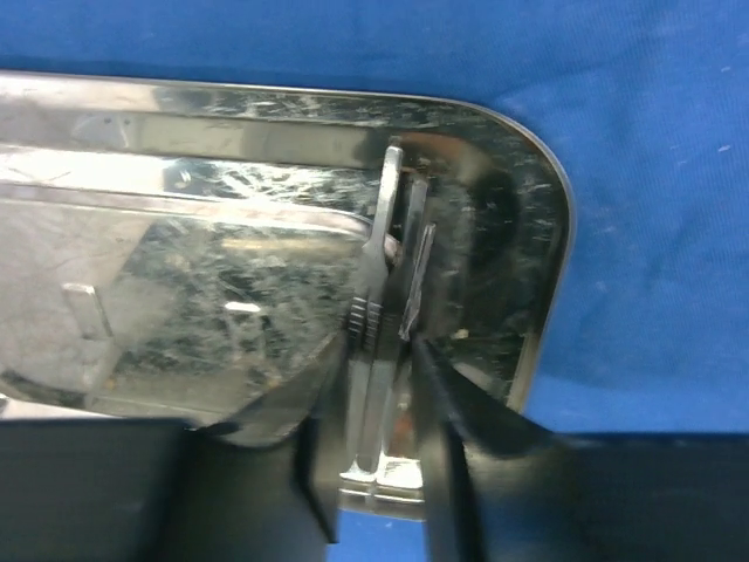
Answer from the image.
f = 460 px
* **lateral correction for the blue cloth near <633, 87>:** 53 mm right
* **jaw tips to the blue cloth near <633, 87> forward along the tool axis:** 11 mm
